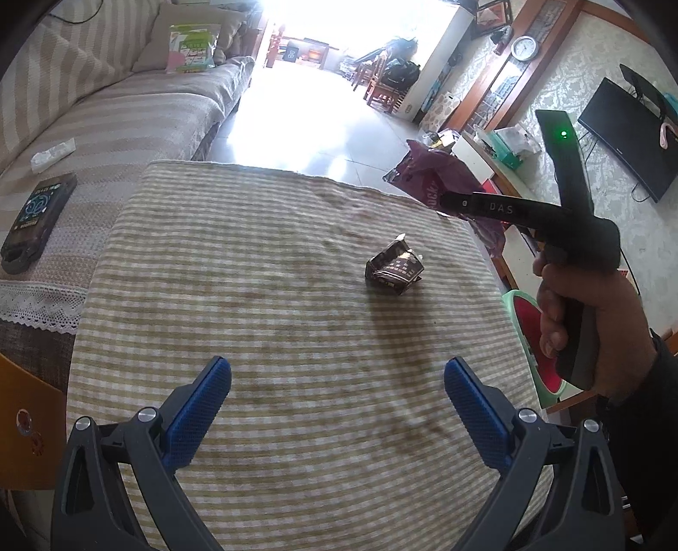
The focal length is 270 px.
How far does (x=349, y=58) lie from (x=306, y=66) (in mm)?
695

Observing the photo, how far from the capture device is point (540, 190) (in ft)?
4.524

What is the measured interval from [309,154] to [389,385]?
4.434 ft

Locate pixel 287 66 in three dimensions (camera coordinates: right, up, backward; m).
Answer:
(-0.709, 2.937, -2.803)

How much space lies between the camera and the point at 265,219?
0.285m

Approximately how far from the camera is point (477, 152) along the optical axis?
1.480 meters

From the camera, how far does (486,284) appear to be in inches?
14.70

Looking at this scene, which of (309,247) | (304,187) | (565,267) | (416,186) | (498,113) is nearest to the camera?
(565,267)

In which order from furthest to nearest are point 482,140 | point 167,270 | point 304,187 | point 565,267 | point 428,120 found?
point 428,120, point 482,140, point 304,187, point 167,270, point 565,267

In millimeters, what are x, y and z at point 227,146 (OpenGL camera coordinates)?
(-551, 644, -1124)

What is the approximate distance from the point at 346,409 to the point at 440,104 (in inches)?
122.71

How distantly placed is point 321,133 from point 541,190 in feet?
5.106

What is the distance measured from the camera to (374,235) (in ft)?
1.113

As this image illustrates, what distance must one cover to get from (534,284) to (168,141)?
1525 mm

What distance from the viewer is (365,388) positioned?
21.2 centimetres

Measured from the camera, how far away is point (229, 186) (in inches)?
11.73

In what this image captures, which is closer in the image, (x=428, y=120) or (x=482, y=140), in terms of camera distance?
(x=482, y=140)

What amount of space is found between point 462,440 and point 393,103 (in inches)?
124.47

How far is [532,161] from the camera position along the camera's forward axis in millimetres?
1419

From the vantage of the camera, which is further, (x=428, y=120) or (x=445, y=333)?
(x=428, y=120)

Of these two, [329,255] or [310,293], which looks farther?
[329,255]

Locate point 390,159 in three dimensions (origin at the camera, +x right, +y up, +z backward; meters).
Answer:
(0.351, 0.793, -1.670)

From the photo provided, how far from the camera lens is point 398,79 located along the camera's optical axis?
2.232m
